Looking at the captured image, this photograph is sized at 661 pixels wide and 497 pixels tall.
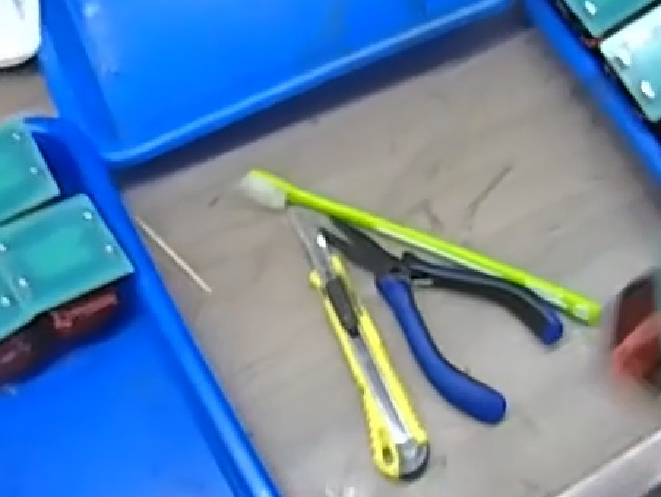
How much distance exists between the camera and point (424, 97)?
476mm

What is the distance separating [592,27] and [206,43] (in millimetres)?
216

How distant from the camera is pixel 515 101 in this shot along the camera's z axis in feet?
1.526

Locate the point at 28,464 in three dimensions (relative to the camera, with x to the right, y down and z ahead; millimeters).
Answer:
(-137, 100, 412)

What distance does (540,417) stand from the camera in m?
0.386

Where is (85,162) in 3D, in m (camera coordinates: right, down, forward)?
(-0.115, -0.040, 0.436)

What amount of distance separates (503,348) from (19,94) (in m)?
0.297

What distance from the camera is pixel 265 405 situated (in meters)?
0.409

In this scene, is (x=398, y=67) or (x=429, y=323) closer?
(x=429, y=323)

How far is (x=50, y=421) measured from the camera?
0.417 m

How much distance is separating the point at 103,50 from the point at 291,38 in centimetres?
10.4

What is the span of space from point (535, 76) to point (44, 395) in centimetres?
30.0

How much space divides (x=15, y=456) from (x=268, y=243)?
0.501ft

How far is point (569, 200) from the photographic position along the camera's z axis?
0.429m

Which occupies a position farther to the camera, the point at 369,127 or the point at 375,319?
the point at 369,127

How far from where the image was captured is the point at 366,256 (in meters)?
0.425

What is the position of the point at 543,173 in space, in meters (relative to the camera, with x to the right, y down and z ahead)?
(0.111, -0.039, 0.440)

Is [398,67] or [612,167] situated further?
[398,67]

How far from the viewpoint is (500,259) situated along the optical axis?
0.422 m

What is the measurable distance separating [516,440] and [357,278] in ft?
0.358

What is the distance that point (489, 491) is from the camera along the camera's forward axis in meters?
0.377
